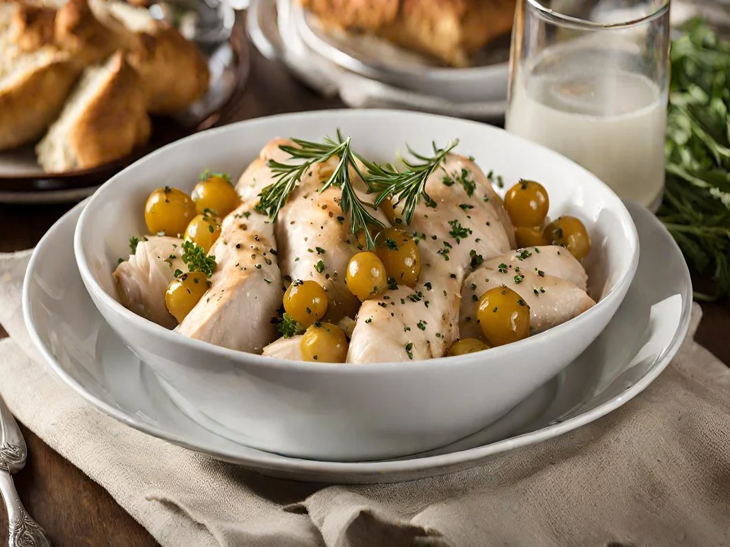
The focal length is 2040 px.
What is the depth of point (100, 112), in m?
1.026
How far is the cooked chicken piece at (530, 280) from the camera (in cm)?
84.3
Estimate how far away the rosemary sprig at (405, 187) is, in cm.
86.2
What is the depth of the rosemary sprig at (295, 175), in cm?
86.6
